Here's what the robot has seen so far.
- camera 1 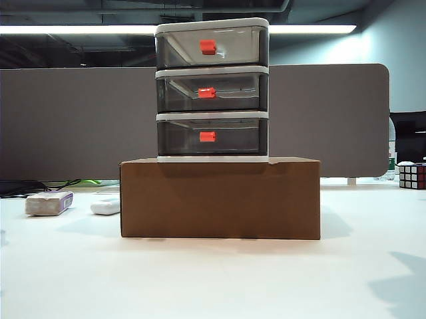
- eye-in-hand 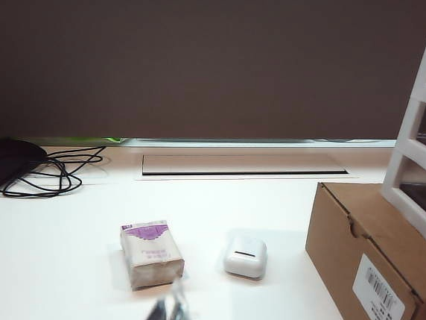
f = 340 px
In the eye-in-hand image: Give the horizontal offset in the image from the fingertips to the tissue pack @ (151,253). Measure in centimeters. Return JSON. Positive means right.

{"right_cm": -4.3}

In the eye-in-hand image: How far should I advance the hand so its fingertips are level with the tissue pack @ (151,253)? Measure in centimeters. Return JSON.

{"answer_cm": 18.5}

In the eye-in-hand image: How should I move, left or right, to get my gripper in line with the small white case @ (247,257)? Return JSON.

{"answer": "right"}

